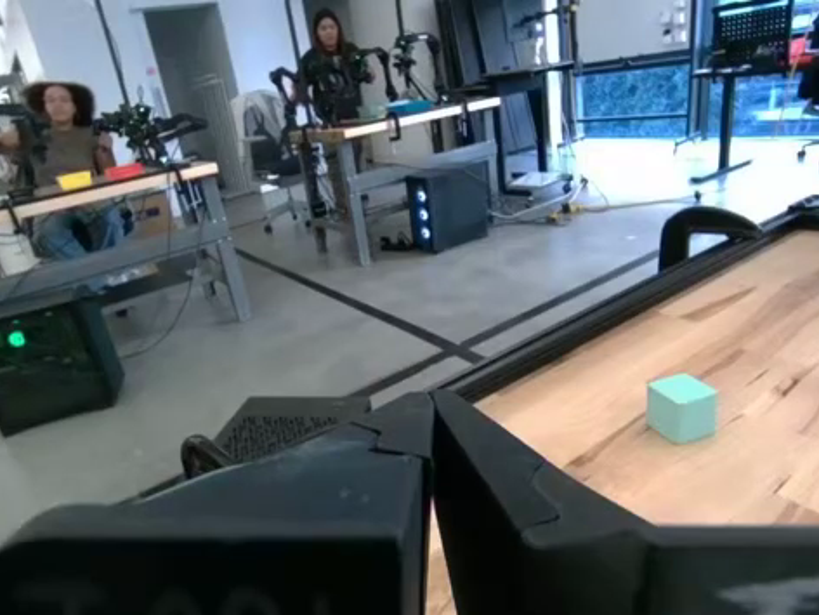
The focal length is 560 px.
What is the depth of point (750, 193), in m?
3.225
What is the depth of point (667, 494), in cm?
31.9
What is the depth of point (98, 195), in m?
2.319
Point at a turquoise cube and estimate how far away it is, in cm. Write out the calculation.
Pixel: (681, 405)
Edges: (681, 374), (681, 443)
Size in the image = 443 - 374 = 69 px
Real size ≈ 4.5 cm
Distance from the camera = focal length × real size / size in the image = 560 × 4.5 / 69 = 36.5 cm
